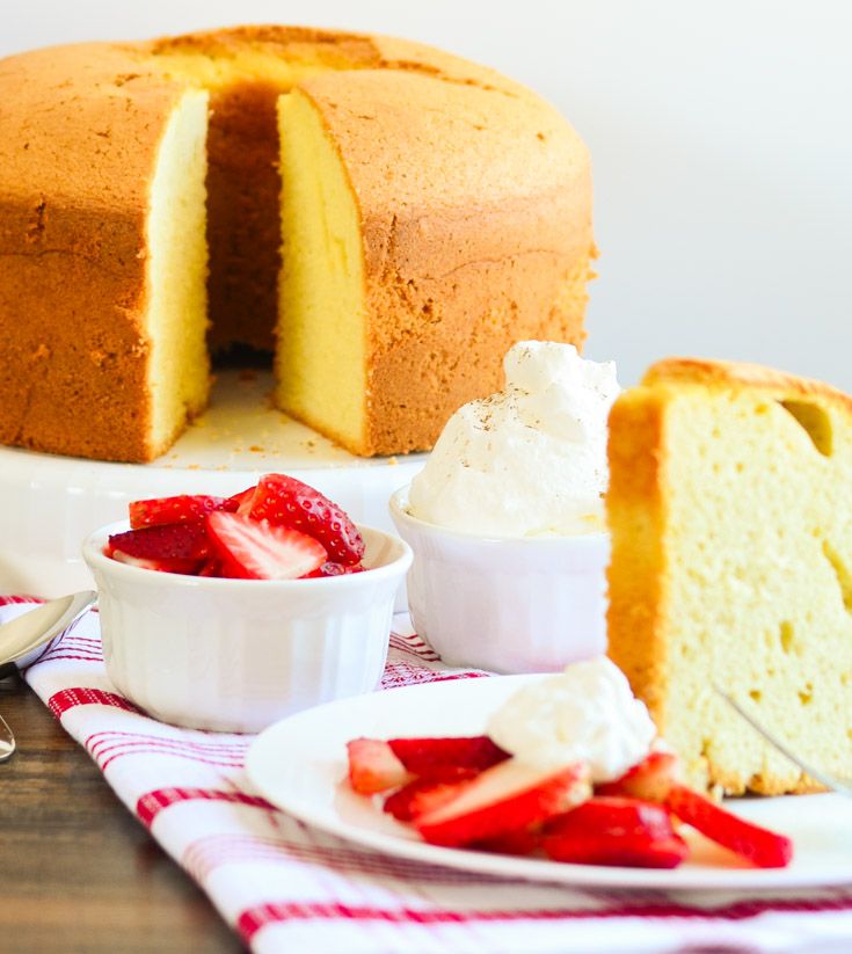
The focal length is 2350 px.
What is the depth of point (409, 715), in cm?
60.9
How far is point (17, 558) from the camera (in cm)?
81.4
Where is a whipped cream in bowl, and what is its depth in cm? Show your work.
Location: (516, 518)
Edges: (488, 669), (551, 342)
Size in pixels = sqrt((551 - 488)^2 + (669 - 342)^2) = 333 px
Physical size ≈ 10.2 cm
Distance from the camera = focal length * physical size / size in pixels = 2350 * 10.2 / 333 = 72.0 cm
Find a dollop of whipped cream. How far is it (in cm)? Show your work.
Location: (524, 450)
Edges: (448, 526), (612, 362)
Size in pixels = sqrt((612 - 448)^2 + (526 - 362)^2) = 232 px
Physical size ≈ 7.1 cm
Distance from the camera = focal length * physical size / size in pixels = 2350 * 7.1 / 232 = 71.9 cm
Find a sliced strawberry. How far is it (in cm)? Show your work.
Location: (505, 802)
Edges: (420, 830), (587, 774)
Size in pixels = sqrt((587 - 420)^2 + (830 - 774)^2) = 176 px
Physical size ≈ 4.0 cm
Distance from the camera = focal length * physical size / size in pixels = 2350 * 4.0 / 176 = 53.4 cm
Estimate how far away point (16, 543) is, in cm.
81.4
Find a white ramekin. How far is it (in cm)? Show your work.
Location: (244, 636)
Edges: (104, 643), (390, 627)
Size in pixels = sqrt((390 - 104)^2 + (643 - 627)^2) = 286 px
Physical size ≈ 8.0 cm
Distance from the camera = focal length * physical size / size in pixels = 2350 * 8.0 / 286 = 65.7 cm
